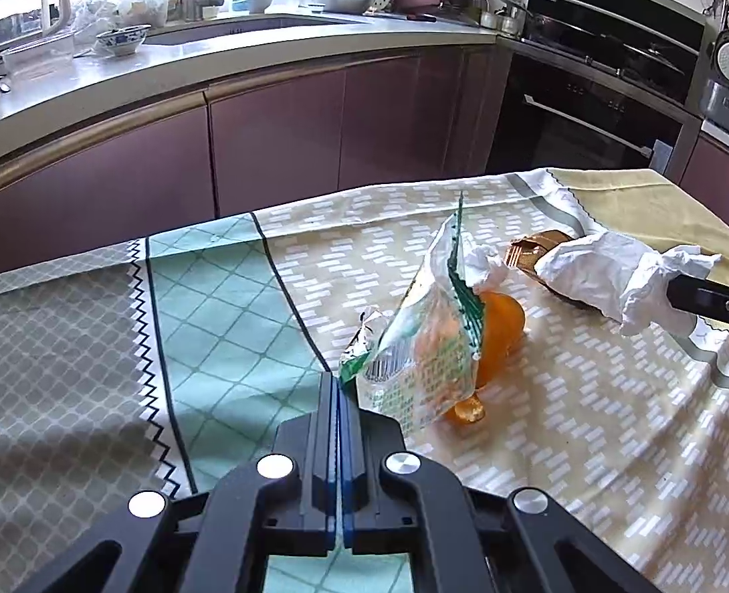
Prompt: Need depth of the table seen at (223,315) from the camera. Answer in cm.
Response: Approximately 23.8 cm.

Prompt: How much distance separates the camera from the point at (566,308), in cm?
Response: Approximately 28.1 cm.

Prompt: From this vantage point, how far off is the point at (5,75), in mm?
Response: Approximately 397 mm.

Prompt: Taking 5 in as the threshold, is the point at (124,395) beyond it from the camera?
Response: Yes.

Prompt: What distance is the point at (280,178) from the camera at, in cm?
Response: Approximately 73.5 cm.

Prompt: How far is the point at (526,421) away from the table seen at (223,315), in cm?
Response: Approximately 18.7 cm.

